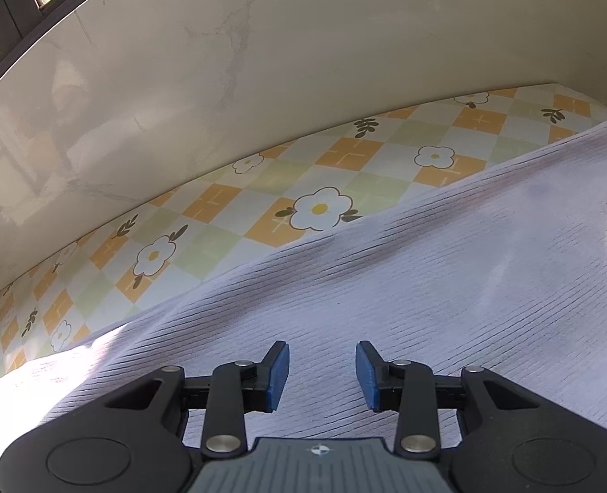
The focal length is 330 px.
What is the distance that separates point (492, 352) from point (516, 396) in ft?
0.306

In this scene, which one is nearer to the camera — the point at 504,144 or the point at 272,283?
the point at 272,283

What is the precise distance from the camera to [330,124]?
0.379 meters

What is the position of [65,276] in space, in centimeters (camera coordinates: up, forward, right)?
(-3.6, 37.6, -33.2)

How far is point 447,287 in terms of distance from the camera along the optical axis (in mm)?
181

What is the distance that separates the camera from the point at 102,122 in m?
0.318

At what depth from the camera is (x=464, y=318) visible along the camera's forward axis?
164 millimetres

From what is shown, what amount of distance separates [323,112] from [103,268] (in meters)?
0.317

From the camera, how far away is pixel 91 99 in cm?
29.3

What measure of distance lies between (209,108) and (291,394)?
0.307 meters

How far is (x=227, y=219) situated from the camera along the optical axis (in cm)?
32.0

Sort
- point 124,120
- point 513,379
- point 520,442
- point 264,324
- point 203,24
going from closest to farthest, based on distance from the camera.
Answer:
point 520,442, point 513,379, point 264,324, point 203,24, point 124,120

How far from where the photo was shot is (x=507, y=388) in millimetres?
68

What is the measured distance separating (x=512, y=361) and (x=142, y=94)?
1.312ft

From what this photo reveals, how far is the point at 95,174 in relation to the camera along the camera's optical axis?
0.364 meters

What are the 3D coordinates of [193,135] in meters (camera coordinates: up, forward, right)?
(0.130, 0.359, -0.128)

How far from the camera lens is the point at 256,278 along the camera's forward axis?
229 millimetres

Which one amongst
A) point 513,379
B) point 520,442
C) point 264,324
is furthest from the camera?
point 264,324

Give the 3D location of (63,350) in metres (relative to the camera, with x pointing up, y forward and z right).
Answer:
(-0.101, 0.263, -0.248)

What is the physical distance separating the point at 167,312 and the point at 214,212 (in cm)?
13.4

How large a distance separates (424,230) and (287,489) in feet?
0.649

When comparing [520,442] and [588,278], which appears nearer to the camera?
[520,442]

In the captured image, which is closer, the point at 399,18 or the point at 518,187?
the point at 518,187
